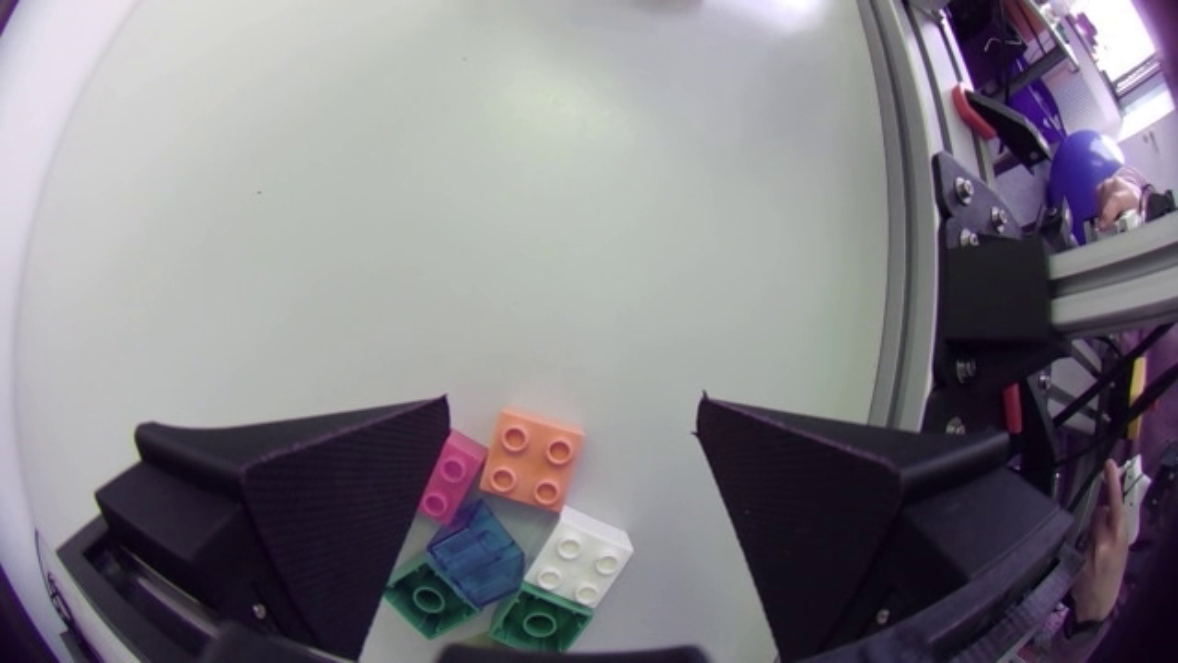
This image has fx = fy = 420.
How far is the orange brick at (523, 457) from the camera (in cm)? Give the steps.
Real span ≈ 3.1 cm
Opposite edges: (489, 447), (572, 472)
Span in pixels = √((572 − 489)² + (472 − 447)²) = 87 px
Depth = focal length × real span ÷ span in pixels = 420 × 3.1 ÷ 87 = 15.0 cm
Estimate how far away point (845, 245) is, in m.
0.17
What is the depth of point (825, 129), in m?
0.18
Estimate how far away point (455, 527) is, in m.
0.13
